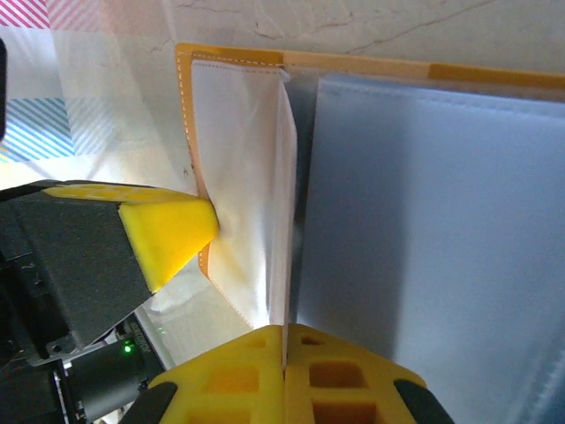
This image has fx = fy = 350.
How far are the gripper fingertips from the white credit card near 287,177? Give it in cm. 4.5 cm
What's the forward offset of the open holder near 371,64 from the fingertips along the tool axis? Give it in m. 0.014 m
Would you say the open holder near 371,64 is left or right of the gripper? right
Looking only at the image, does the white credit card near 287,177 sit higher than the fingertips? yes
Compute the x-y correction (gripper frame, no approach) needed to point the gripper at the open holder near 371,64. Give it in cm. 1.9 cm to the right / 6.8 cm up
